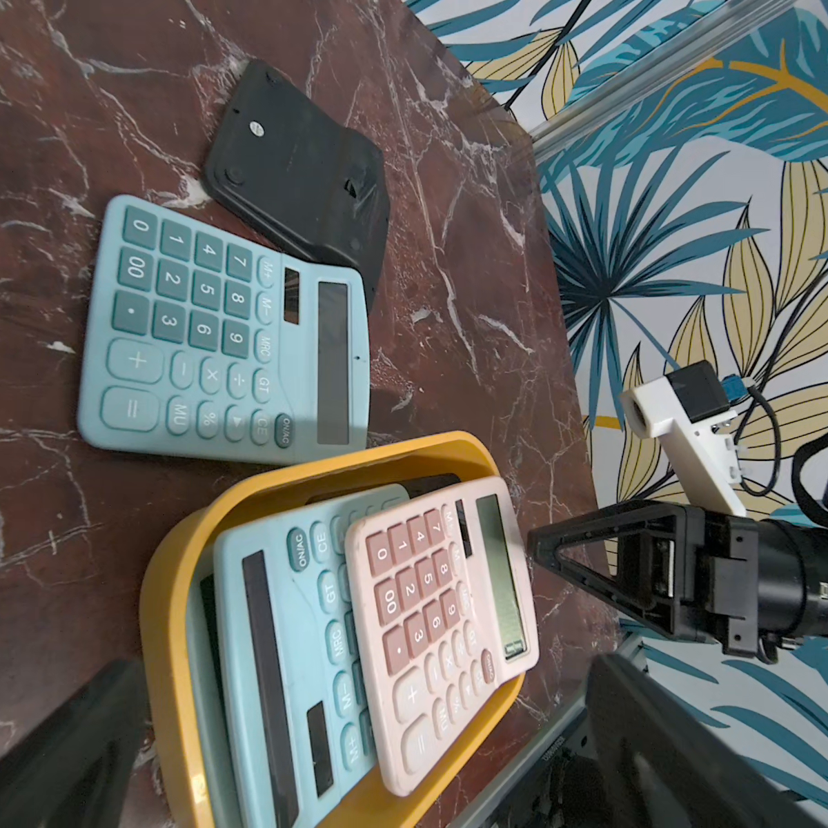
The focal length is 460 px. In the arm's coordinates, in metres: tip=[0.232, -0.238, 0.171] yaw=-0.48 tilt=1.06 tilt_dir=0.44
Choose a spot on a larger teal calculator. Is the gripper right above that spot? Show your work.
Larger teal calculator: pixel (294, 691)
Spot straight below the gripper: (160, 633)
Offset right in the picture ≈ 0.061 m
Offset up in the picture ≈ -0.027 m
Picture right, in the arm's axes = (cos(yaw), sin(yaw)) = (cos(-0.48), sin(-0.48)) = (0.887, -0.462)
Picture up, in the arm's axes = (-sin(yaw), cos(yaw)) = (0.462, 0.887)
Move = offset right × picture right + offset up × picture up = 0.061 × (0.887, -0.462) + (-0.027) × (0.462, 0.887) = (0.042, -0.052) m
New position = tip + move = (0.232, -0.238) + (0.042, -0.052) = (0.274, -0.290) m
Length of the move = √(0.042² + (-0.052)²) = 0.067 m
Lined up (within 0.02 m)? 0.067 ≥ 0.02, so no
